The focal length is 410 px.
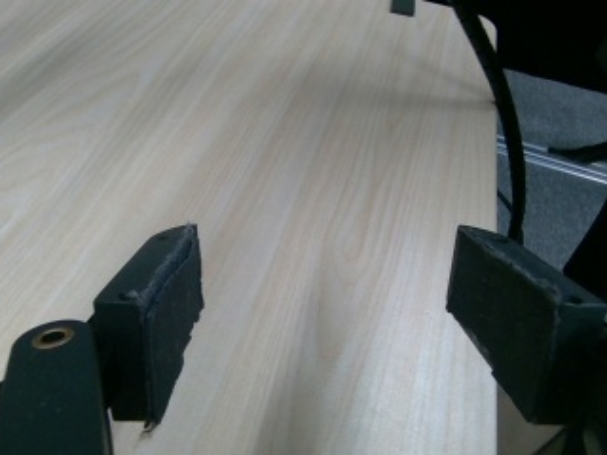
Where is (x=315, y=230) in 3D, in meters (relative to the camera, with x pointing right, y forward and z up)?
(0.006, 0.206, -0.001)

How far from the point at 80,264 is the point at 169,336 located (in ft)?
0.402

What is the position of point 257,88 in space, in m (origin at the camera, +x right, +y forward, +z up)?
(-0.031, 0.270, 0.092)

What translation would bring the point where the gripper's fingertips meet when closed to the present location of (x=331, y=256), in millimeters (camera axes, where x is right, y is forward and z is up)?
(7, 84, -6)

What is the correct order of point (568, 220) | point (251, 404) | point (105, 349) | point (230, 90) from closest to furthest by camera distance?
1. point (105, 349)
2. point (251, 404)
3. point (230, 90)
4. point (568, 220)

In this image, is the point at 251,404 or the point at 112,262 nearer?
the point at 251,404

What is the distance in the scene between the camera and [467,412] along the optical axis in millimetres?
162

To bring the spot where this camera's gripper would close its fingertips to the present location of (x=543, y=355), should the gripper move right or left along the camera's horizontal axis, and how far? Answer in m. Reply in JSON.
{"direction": "right", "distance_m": 0.036}

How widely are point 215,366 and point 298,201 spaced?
0.307 ft

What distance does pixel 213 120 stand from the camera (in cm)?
24.6

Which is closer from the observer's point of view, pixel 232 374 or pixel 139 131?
pixel 232 374

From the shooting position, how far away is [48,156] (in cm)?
21.4

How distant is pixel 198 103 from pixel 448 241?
0.168 m

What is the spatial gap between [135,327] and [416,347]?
0.444 feet

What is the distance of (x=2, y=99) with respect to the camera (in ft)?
0.774

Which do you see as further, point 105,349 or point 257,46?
point 257,46

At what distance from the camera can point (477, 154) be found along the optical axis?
0.842ft

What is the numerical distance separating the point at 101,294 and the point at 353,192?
16.8 cm

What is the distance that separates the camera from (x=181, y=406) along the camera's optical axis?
5.91 inches

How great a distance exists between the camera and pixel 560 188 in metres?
1.226

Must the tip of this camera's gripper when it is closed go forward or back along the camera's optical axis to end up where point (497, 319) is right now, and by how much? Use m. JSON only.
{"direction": "back", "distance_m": 0.028}

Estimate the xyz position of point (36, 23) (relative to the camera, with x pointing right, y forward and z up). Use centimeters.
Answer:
(-19.1, 28.6, 14.6)

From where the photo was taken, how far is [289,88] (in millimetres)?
274

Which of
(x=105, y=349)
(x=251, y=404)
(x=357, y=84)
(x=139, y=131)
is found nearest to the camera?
(x=105, y=349)

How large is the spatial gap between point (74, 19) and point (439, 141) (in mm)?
273

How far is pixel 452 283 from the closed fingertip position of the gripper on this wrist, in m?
0.034

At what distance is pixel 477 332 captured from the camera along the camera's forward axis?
9.4 centimetres
